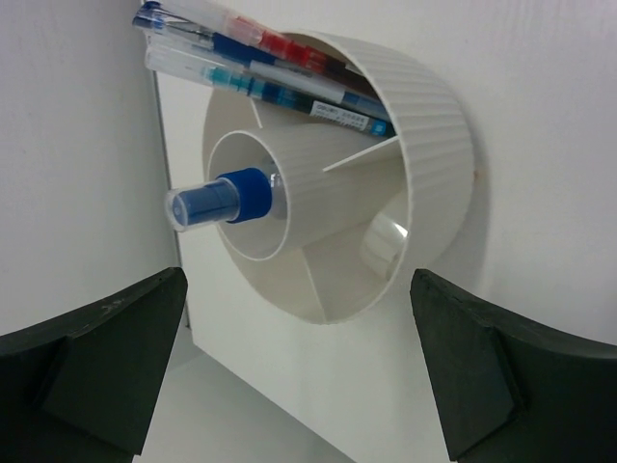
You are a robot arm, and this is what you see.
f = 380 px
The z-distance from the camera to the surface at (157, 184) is 54.0 centimeters.
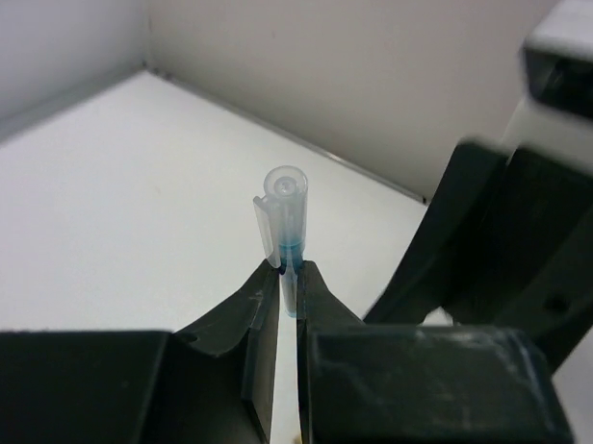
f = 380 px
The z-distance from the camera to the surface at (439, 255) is 16.6 centimeters.
